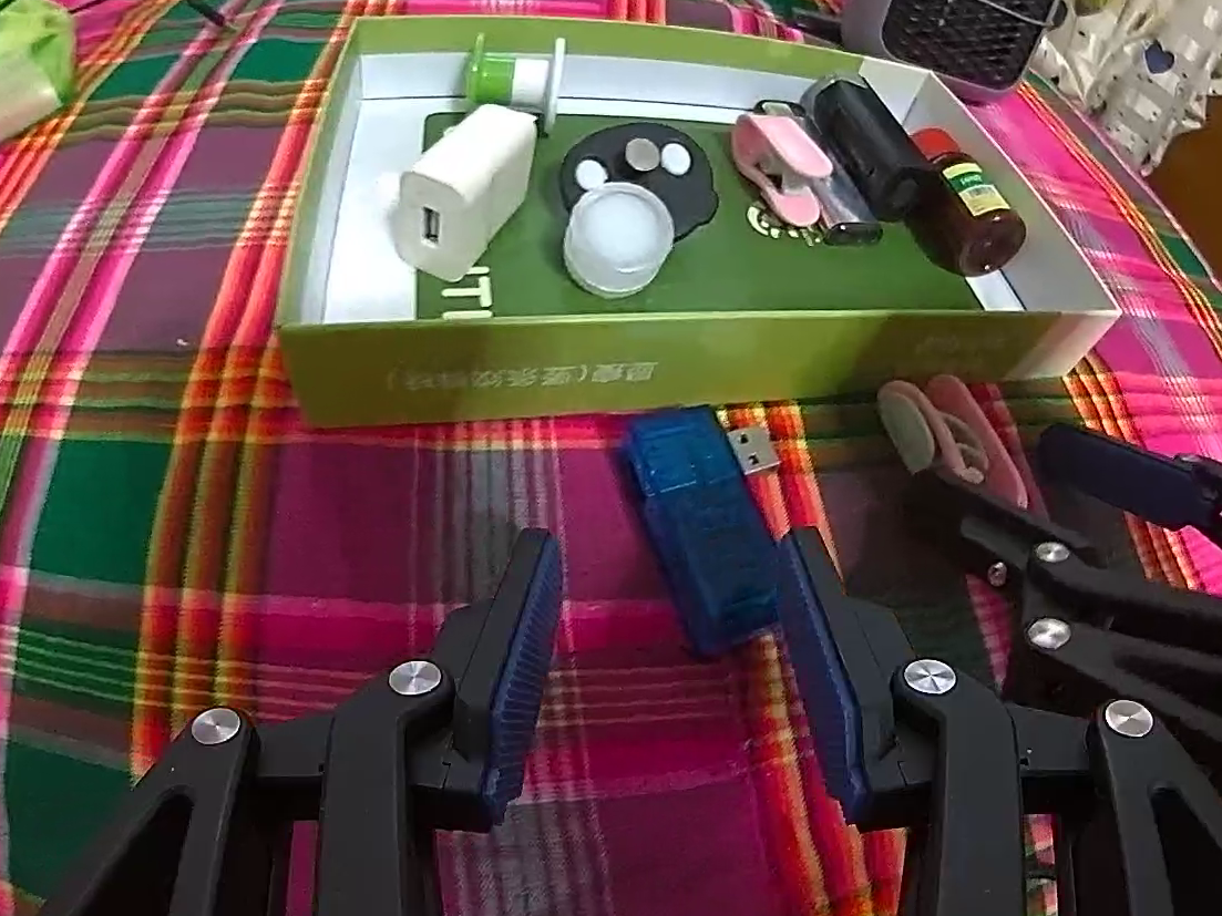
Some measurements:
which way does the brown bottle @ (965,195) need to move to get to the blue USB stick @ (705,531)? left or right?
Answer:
Left.
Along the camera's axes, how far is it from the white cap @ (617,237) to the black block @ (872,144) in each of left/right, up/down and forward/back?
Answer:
3.4 inches right / 1.9 inches up / 2.3 inches forward.
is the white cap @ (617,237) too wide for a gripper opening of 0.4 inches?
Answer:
Yes.
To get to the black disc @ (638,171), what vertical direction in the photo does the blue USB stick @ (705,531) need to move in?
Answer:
Up.
